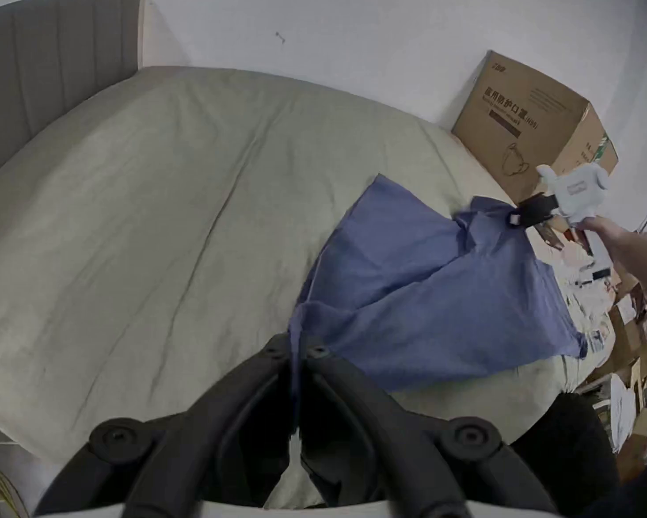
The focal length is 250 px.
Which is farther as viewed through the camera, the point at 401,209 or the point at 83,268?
the point at 401,209

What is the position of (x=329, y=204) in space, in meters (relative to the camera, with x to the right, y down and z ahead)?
(0.010, -0.082, 0.375)

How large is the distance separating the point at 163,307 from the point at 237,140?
343mm

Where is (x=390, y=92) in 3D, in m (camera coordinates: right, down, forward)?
(0.320, -0.725, 0.933)

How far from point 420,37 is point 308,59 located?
0.498 metres

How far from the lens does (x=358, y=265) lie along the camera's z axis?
12.60 inches

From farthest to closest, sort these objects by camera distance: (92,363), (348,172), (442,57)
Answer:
(442,57) > (348,172) > (92,363)

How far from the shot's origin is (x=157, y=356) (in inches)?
7.13

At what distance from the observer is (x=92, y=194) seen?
9.64 inches

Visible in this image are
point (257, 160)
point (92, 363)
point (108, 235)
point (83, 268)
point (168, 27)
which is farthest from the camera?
point (168, 27)

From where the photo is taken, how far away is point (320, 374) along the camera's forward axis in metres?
0.080

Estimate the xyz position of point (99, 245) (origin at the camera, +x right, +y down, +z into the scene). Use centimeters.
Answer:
(-25.8, -0.8, 21.3)

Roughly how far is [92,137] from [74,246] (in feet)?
0.986

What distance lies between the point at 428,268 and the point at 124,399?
405 millimetres

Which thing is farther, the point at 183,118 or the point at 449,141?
the point at 449,141

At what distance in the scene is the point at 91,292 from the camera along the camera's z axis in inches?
7.17

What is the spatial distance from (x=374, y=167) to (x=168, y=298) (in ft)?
1.483

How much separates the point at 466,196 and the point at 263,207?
1.742 ft

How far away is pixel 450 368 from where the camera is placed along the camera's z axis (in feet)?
0.903

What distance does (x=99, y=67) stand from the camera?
1.287 ft

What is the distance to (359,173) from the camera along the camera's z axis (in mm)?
466

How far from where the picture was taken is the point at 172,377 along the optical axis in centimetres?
17.6

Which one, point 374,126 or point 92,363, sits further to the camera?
point 374,126
